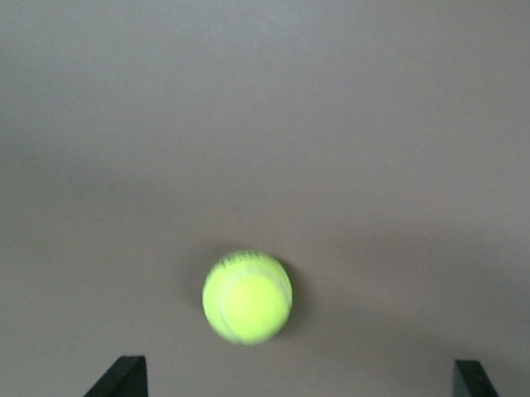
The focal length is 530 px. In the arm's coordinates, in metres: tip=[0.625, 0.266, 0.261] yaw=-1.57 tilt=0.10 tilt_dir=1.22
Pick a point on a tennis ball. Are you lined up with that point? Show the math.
Tennis ball: pixel (248, 297)
Where the gripper would land: (352, 226)
Offset right in the image ~ -0.075 m
Offset up in the image ~ -0.044 m
Image right, in the arm's axes = (cos(yaw), sin(yaw)) = (cos(-1.57), sin(-1.57)) = (0.001, -1.000)
Image up, in the arm's axes = (-sin(yaw), cos(yaw)) = (1.000, 0.001)
Move = offset right * image right + offset up * image up = -0.075 * (0.001, -1.000) + (-0.044) * (1.000, 0.001) = (-0.044, 0.075) m
New position = tip + move = (0.625, 0.266) + (-0.044, 0.075) = (0.581, 0.341) m
Distance to move = sqrt((-0.044)**2 + 0.075**2) = 0.087 m
Lined up (within 0.02 m)? 0.087 >= 0.02, so no
